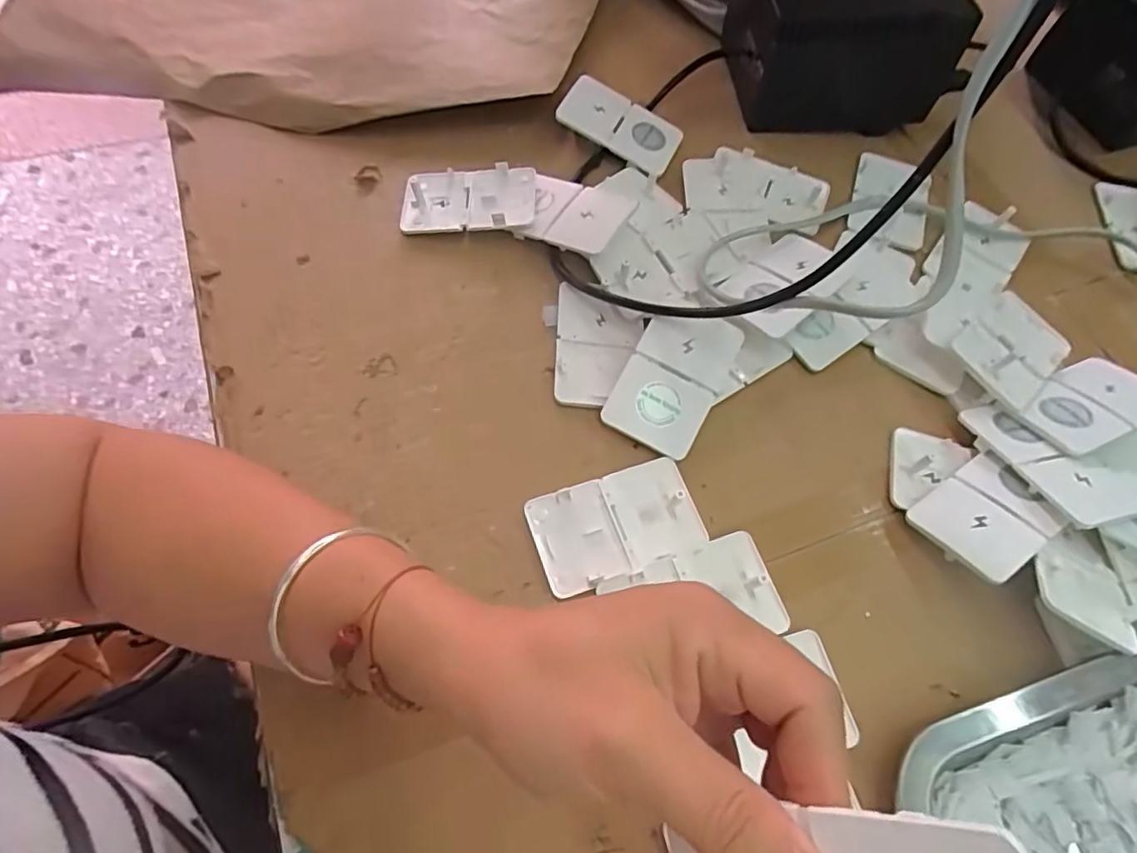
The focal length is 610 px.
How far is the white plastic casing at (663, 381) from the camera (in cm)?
34.3
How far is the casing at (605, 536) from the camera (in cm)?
31.5
